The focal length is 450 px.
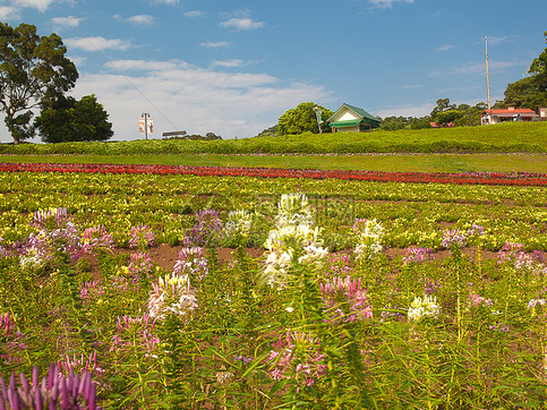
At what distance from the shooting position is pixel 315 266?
1.64 m

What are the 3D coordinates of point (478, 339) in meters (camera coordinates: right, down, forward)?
(1.36, 0.90, 2.96)

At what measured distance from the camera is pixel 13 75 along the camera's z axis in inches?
1670

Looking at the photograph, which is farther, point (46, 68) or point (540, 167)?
point (46, 68)

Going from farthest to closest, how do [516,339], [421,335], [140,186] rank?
[140,186]
[516,339]
[421,335]

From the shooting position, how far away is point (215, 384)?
7.71 ft

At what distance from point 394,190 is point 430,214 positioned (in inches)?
173

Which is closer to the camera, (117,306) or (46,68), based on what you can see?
(117,306)

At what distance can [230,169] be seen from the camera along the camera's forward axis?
20.6 metres

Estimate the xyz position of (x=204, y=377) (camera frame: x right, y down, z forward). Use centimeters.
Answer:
(-36, 91, 231)

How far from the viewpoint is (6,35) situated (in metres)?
42.5

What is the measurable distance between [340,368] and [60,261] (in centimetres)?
194

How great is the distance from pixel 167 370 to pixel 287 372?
55 cm

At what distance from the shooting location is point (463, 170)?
25.8m

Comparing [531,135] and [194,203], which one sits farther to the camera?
[531,135]

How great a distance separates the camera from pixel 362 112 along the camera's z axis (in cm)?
6502

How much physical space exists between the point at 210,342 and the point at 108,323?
0.83 m

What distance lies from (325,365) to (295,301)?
0.35 meters

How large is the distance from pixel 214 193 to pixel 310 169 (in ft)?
33.7

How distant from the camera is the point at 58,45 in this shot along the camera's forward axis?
147 ft

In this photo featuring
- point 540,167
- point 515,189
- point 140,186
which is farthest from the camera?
point 540,167

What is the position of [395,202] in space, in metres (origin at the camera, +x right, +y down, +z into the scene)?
(4.05, -0.07, 14.93)

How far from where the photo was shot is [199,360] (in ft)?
9.18
